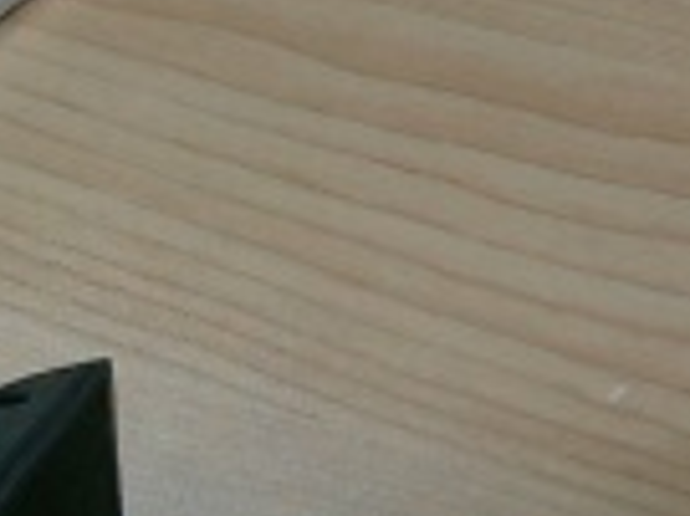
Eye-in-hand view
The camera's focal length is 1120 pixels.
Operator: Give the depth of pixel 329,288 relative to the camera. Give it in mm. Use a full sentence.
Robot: Relative to the camera, pixel 329,288 sits at a depth of 153 mm.
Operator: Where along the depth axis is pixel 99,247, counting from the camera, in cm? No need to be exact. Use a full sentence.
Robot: The range from the camera to pixel 99,247 is 16 cm.
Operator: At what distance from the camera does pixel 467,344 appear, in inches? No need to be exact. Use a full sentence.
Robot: The distance between the lens and pixel 467,344 is 6 in.
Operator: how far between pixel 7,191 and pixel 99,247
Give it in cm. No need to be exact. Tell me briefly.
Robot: Straight-line distance, pixel 7,191 to pixel 99,247: 2 cm.
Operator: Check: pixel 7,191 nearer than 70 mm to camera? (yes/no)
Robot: No
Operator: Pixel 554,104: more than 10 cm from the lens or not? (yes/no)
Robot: Yes
